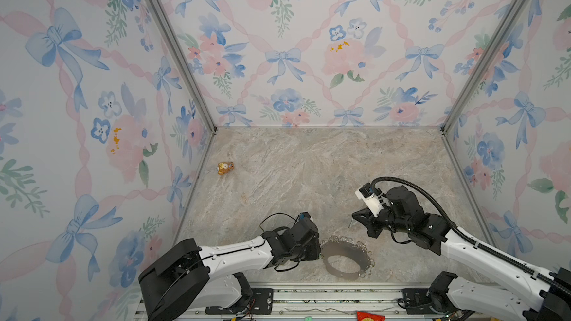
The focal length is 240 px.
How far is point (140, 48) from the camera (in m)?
0.770
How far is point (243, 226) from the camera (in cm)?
91.8
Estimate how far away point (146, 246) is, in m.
0.782
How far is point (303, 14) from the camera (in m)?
0.865
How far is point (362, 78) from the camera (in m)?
1.064
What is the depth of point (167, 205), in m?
0.900
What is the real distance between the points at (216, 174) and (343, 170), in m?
0.549
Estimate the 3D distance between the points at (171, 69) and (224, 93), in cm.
23.0
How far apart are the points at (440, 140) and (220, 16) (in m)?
1.101
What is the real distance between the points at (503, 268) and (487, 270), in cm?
3.1
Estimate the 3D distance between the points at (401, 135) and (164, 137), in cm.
102.6
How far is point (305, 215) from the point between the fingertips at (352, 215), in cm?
15.6
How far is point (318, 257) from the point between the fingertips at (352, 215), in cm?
16.6
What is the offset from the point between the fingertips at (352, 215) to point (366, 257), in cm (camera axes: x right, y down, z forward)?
5.7, 15.8, 5.6
